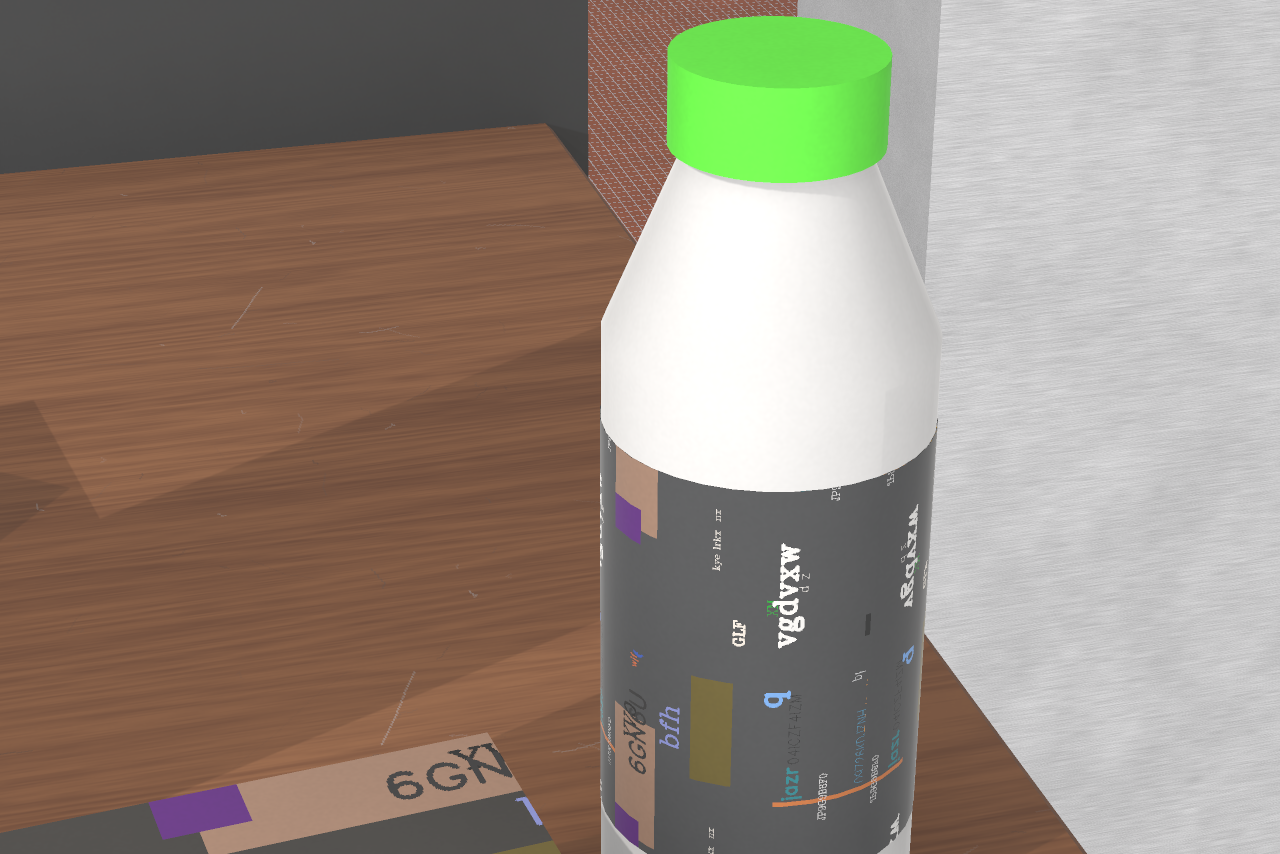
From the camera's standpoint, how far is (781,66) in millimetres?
346

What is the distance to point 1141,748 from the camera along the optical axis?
5.099 feet

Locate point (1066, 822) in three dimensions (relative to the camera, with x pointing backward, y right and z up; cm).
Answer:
(-156.3, 25.3, -23.5)

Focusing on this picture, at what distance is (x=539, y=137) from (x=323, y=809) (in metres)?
0.357

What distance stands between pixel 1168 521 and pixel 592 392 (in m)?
0.975

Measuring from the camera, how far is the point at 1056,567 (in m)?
1.478

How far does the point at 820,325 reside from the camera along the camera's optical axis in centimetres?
34.9

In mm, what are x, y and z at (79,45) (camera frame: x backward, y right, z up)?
(-666, -142, 96)

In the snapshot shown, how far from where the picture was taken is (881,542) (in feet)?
1.195

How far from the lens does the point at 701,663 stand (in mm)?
369

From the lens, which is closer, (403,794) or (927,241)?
(403,794)

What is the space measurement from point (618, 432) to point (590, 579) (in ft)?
0.425

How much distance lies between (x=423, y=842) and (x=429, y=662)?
0.105 metres

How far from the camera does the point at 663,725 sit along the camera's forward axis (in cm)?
37.7

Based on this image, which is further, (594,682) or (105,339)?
(105,339)

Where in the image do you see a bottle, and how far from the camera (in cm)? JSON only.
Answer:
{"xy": [767, 464], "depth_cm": 35.3}

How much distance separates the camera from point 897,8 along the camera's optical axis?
136.3 cm

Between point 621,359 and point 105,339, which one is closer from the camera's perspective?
point 621,359
